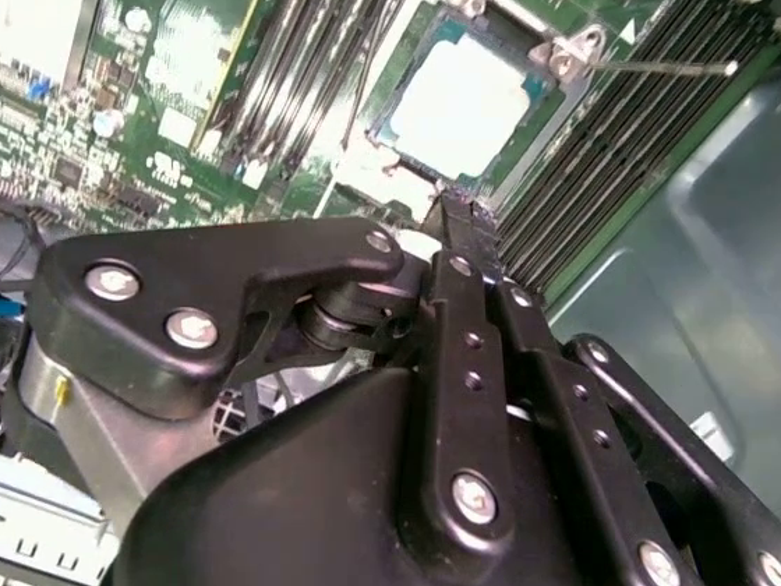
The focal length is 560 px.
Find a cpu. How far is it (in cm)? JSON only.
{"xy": [465, 106], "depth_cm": 21.0}
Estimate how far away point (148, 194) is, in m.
0.245
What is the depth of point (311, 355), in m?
0.108
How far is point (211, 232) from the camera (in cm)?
9.0
